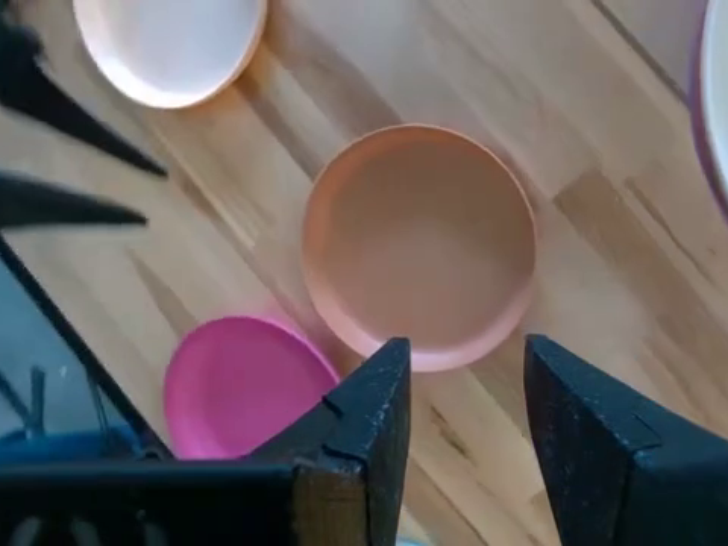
Laterally, the tan-pink plate near 420,237 lies away from the gripper tips by 0.4 inches left.
The approach-axis offset between the TCP and the tan-pink plate near 420,237 is 10.7 inches.
